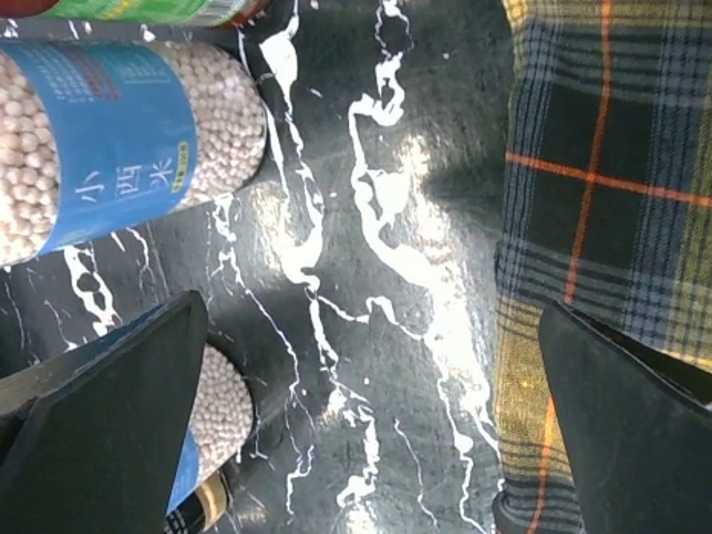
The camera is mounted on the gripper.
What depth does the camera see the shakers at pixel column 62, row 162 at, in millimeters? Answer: about 147 mm
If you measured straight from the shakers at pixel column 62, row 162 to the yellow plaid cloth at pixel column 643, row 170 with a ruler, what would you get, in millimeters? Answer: about 144 mm
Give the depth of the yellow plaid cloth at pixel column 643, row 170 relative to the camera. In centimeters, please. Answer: about 14.7 cm
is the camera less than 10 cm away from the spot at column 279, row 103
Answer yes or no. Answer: no
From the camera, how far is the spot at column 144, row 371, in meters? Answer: about 0.113 m
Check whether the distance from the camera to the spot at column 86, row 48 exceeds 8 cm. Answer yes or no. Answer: yes
